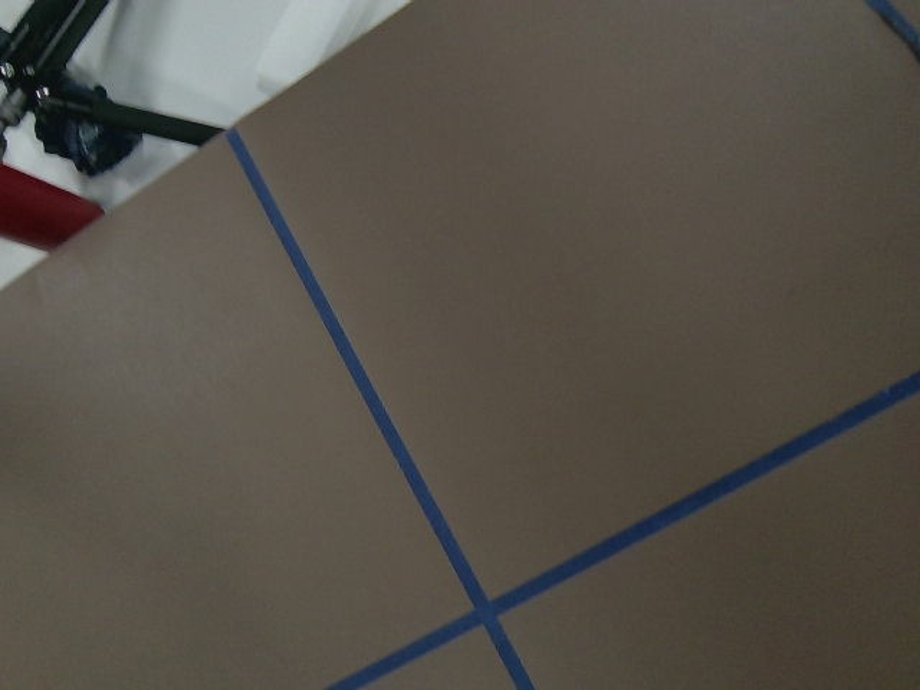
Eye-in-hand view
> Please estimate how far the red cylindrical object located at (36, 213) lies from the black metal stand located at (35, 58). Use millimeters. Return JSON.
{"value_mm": 151}
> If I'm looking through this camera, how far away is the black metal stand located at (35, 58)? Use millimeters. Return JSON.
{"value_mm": 595}
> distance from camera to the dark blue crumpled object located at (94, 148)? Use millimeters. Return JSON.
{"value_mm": 601}
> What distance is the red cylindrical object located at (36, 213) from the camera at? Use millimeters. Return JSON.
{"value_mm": 564}
